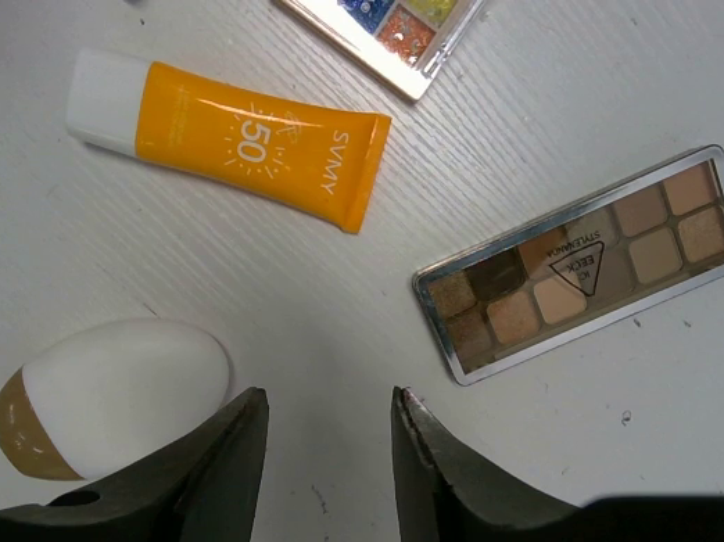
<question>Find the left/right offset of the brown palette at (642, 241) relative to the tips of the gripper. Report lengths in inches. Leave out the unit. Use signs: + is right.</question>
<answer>5</answer>
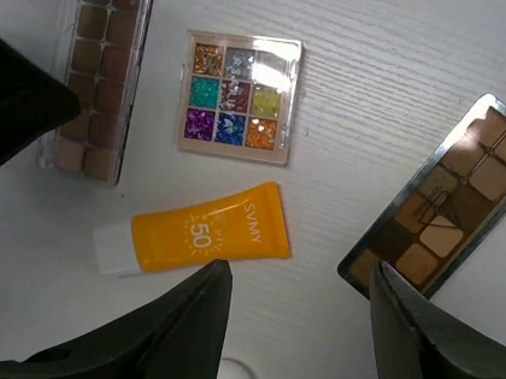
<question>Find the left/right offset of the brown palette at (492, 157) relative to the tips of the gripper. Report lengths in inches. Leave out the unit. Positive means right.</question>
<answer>4</answer>
